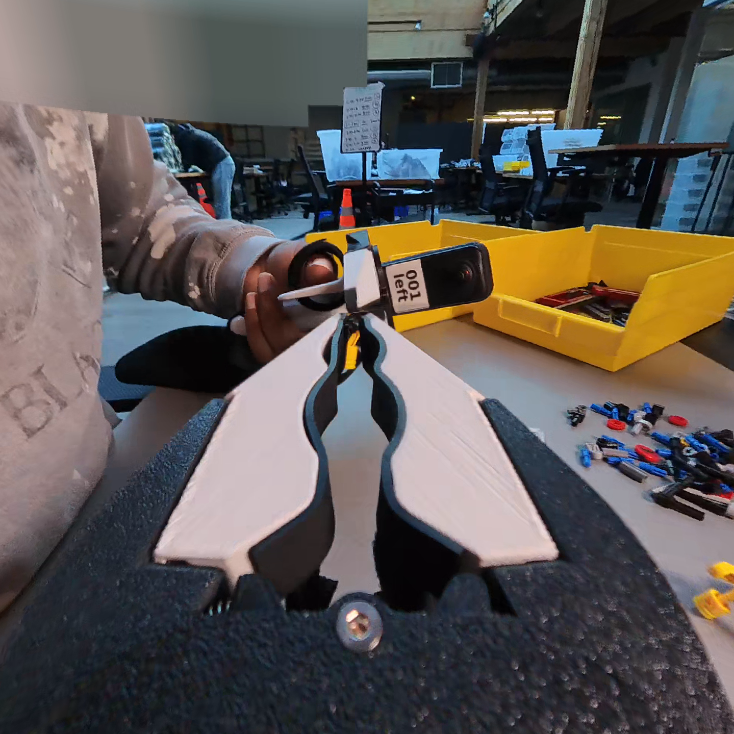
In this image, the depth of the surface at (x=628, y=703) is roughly 46 mm.
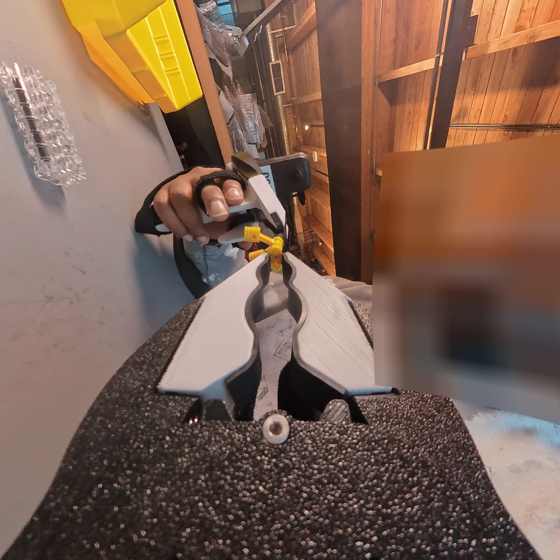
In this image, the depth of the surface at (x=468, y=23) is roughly 2006 mm.
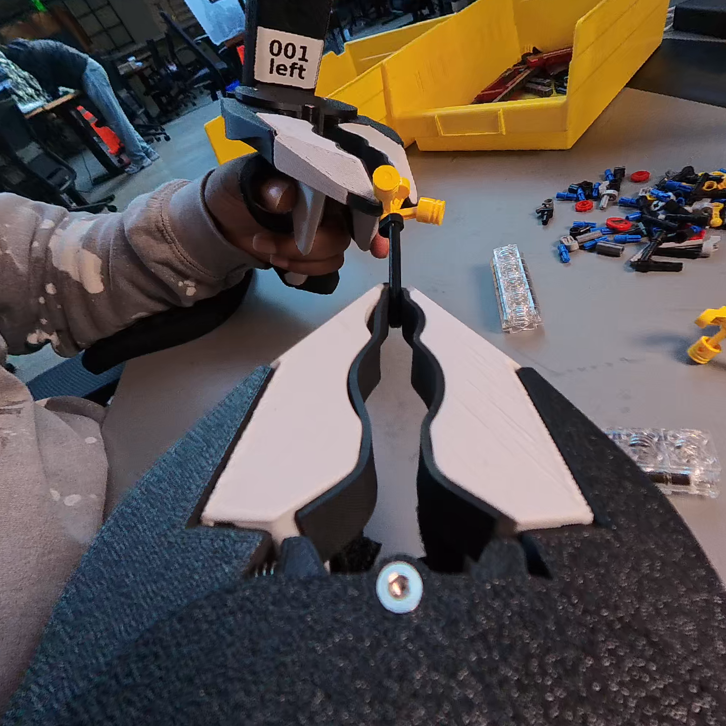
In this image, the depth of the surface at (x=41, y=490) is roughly 242 mm.
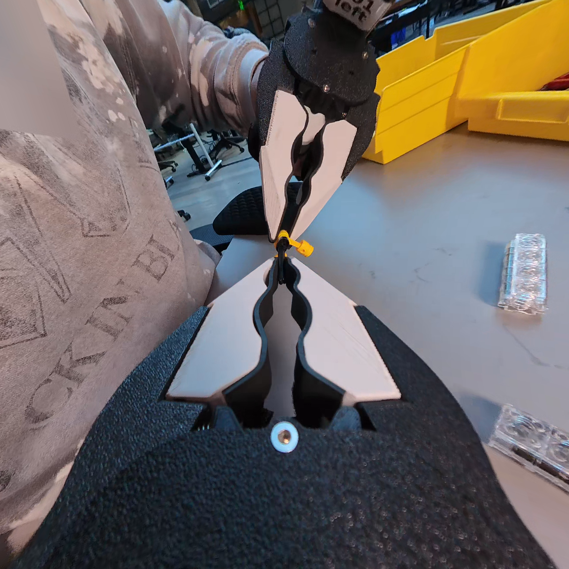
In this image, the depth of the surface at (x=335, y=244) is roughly 290 mm.
